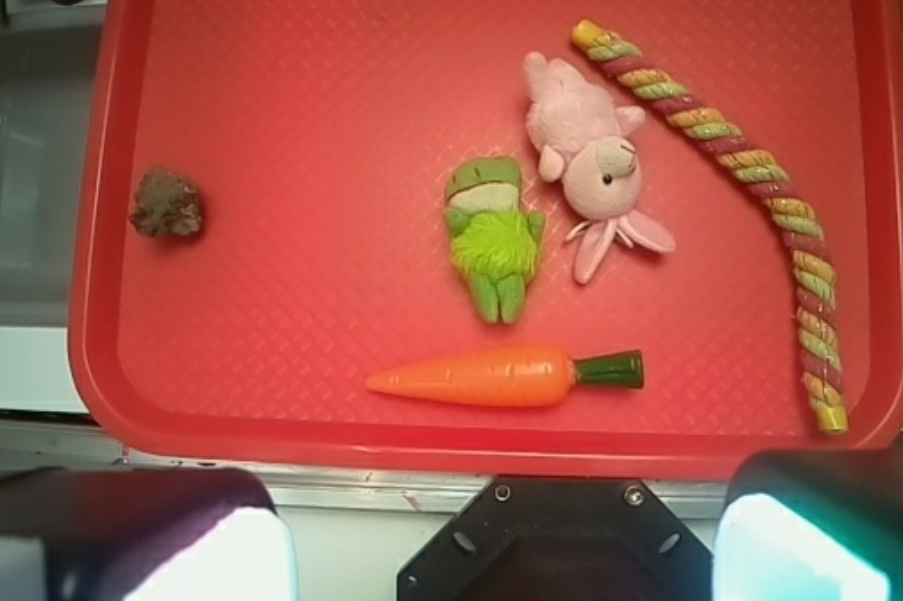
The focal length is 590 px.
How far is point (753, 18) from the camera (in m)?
0.299
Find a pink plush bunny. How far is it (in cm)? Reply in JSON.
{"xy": [594, 161], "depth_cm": 26.9}
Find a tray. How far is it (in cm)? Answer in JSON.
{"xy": [297, 16], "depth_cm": 31.1}
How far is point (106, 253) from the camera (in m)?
0.298
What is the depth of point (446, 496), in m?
0.277
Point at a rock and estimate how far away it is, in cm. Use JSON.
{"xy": [168, 204], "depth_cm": 28.3}
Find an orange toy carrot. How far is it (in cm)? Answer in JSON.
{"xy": [503, 378], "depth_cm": 26.6}
